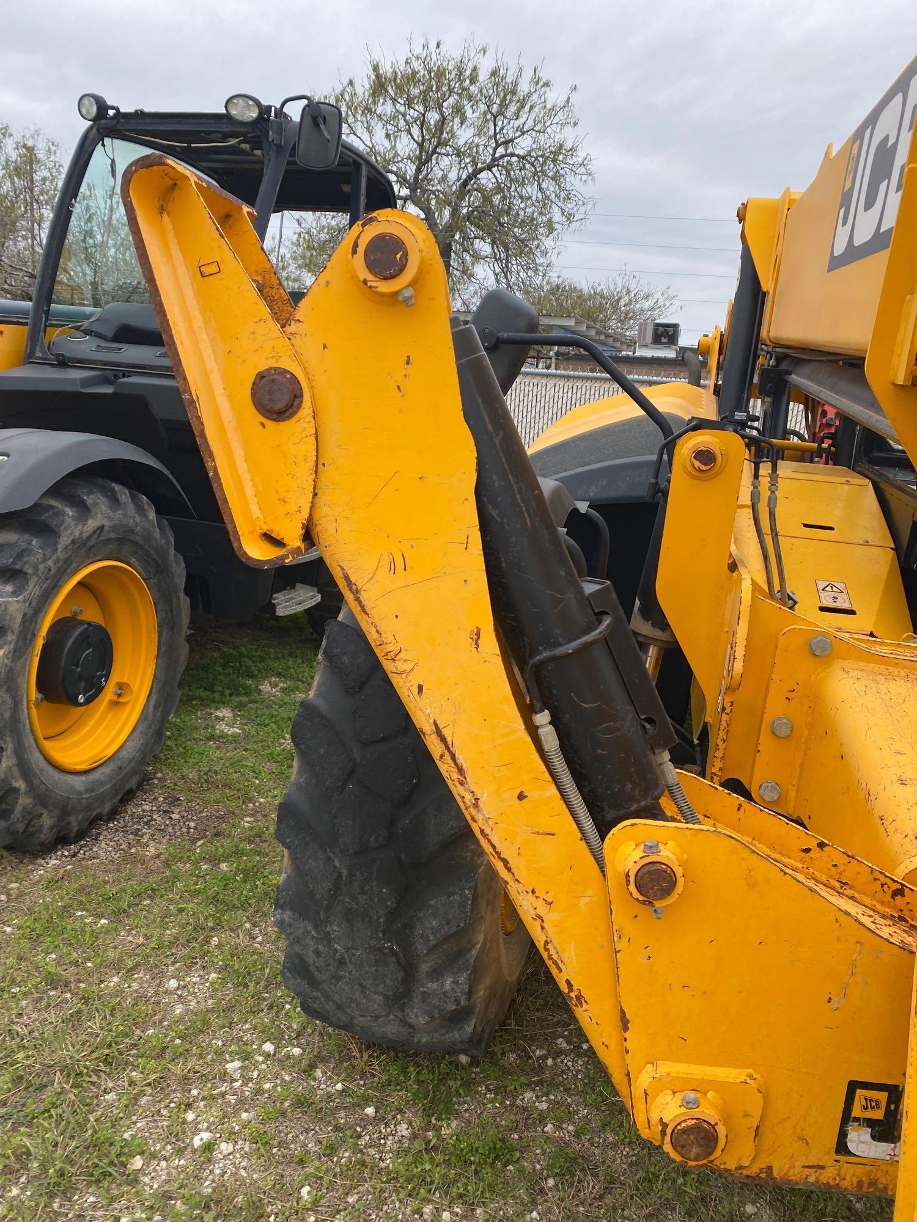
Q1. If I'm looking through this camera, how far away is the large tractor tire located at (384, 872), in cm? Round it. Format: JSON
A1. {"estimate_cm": 336}

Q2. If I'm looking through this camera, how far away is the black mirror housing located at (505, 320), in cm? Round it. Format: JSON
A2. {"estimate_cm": 291}

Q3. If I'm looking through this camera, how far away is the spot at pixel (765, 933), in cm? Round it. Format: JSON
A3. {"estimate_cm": 258}

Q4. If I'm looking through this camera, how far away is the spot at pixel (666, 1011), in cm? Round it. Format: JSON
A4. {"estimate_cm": 263}

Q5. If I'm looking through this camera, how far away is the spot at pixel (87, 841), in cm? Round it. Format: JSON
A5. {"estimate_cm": 502}

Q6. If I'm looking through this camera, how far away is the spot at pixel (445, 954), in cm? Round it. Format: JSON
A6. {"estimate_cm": 339}

